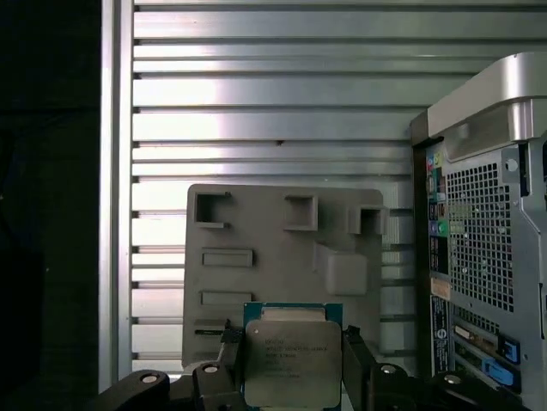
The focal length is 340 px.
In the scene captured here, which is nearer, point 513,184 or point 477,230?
point 513,184

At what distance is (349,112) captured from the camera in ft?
1.28

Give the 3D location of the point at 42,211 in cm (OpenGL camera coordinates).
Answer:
(-83.0, -2.0, -120.7)

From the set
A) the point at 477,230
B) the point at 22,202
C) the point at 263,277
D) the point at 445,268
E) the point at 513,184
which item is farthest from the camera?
the point at 22,202

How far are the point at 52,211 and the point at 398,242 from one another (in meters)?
1.24

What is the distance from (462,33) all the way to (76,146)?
1238 millimetres

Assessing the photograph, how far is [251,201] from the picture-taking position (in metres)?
0.38

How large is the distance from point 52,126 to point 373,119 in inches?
48.96

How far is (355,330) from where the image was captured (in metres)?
0.15

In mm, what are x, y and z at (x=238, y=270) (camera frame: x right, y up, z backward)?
(-39, -72, -376)

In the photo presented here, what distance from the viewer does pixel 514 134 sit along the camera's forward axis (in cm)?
23.0

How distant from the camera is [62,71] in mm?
1214

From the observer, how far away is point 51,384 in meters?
1.18

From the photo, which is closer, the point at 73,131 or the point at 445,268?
the point at 445,268

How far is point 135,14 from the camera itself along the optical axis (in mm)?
394

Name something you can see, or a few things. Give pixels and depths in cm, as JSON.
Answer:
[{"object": "small flat square silver-topped cpu", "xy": [292, 361], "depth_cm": 14.8}, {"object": "computer case", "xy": [488, 241], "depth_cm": 26.9}, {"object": "grey fixture plate", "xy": [282, 258], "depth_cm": 37.8}]

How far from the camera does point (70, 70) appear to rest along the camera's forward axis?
47.82 inches

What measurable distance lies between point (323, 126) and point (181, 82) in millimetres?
170
